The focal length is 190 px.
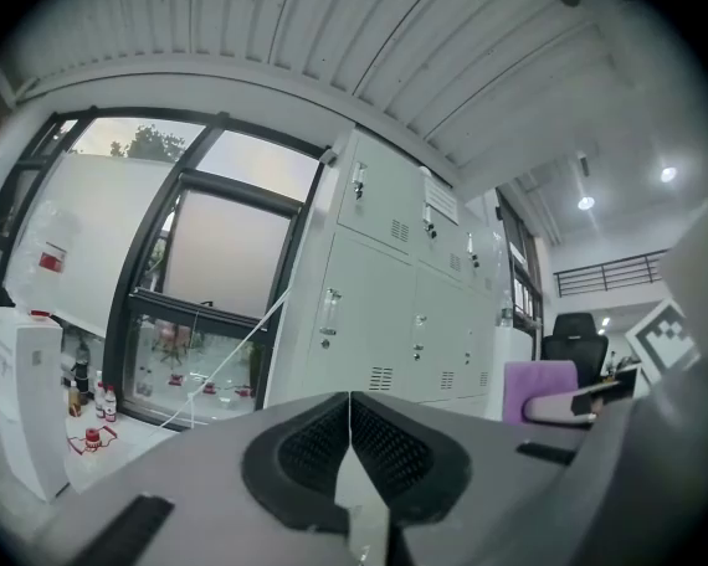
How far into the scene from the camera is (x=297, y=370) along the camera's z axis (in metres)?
0.37

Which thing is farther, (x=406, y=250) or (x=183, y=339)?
(x=183, y=339)

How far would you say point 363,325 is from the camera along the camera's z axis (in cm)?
46.5

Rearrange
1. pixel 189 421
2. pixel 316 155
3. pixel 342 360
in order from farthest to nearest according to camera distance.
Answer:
1. pixel 316 155
2. pixel 189 421
3. pixel 342 360

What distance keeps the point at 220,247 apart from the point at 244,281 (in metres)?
0.28

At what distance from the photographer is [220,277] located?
106.3 centimetres

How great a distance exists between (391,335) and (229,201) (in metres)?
1.32

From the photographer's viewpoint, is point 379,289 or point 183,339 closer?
point 379,289

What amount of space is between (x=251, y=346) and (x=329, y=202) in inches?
52.37

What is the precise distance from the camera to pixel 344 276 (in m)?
0.47

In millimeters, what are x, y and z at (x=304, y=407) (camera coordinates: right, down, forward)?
(-24, 62, 80)

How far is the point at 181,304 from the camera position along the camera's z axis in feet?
2.58

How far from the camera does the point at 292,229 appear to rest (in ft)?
3.80

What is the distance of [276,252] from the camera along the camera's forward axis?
3.924 feet

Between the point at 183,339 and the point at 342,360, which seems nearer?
the point at 342,360

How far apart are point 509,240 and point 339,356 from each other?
12.840 feet

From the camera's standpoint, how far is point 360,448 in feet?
0.28

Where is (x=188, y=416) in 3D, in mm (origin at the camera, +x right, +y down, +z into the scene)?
(-1013, 801, 737)

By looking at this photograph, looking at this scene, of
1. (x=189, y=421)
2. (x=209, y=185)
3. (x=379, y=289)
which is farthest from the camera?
(x=209, y=185)

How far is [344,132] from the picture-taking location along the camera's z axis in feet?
4.01

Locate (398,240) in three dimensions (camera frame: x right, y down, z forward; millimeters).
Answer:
(139, -136, 580)

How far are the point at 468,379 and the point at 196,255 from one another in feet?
5.39

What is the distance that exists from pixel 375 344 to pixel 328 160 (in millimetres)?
803
